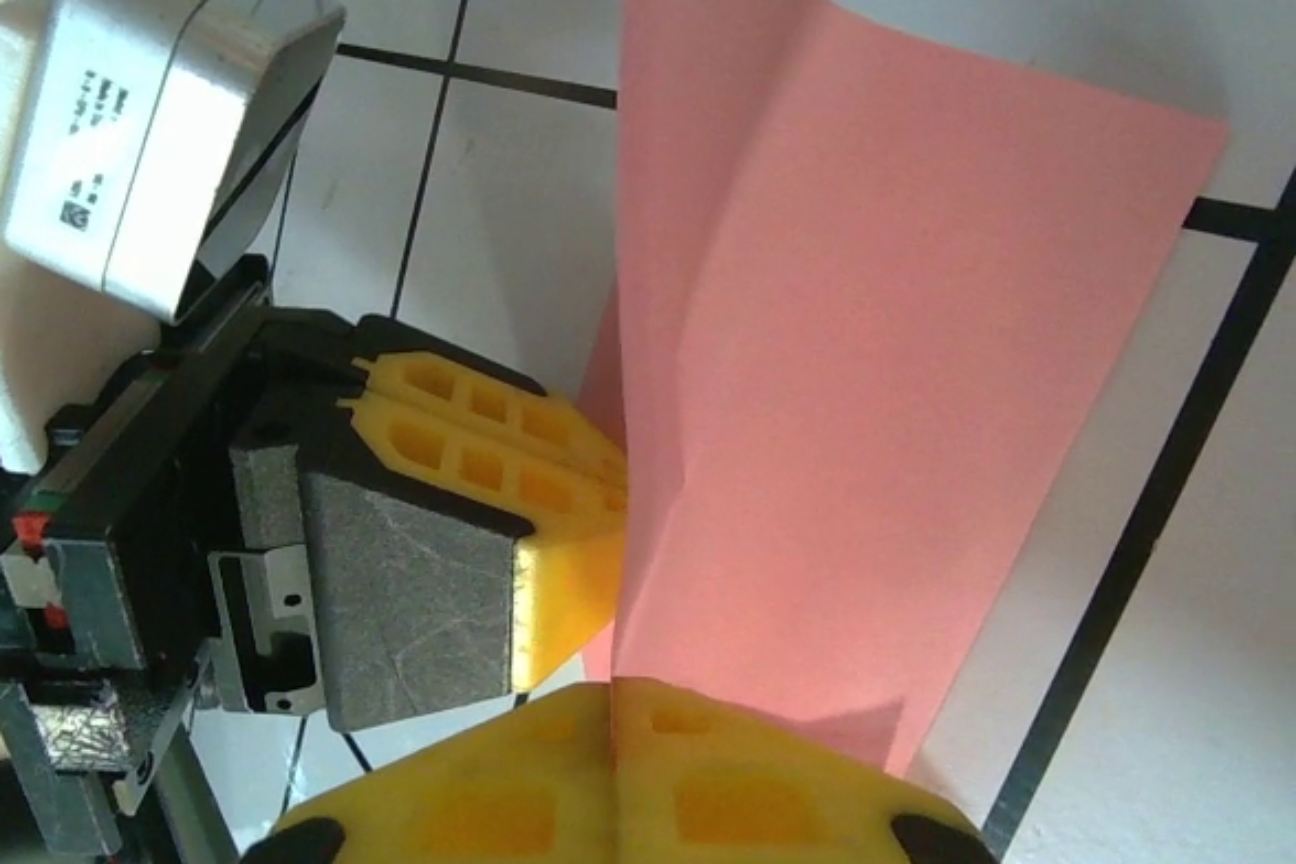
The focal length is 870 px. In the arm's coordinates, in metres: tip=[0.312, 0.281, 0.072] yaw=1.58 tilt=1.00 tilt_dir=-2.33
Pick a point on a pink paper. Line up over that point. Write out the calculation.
Pink paper: pixel (893, 241)
Spot straight below the gripper: (900, 668)
Offset right in the picture ≈ 0.006 m
Offset up in the picture ≈ 0.065 m
Picture right, in the arm's axes = (cos(yaw), sin(yaw)) = (cos(1.58), sin(1.58)) = (-0.009, 1.000)
Picture up, in the arm's axes = (-sin(yaw), cos(yaw)) = (-1.000, -0.009)
Move = offset right × picture right + offset up × picture up = 0.006 × (-0.009, 1.000) + 0.065 × (-1.000, -0.009) = (-0.065, 0.005) m
New position = tip + move = (0.312, 0.281) + (-0.065, 0.005) = (0.247, 0.286) m
Length of the move = √((-0.065)² + 0.005²) = 0.065 m
Lined up to begin with (within 0.02 m)? 0.065 ≥ 0.02, so no
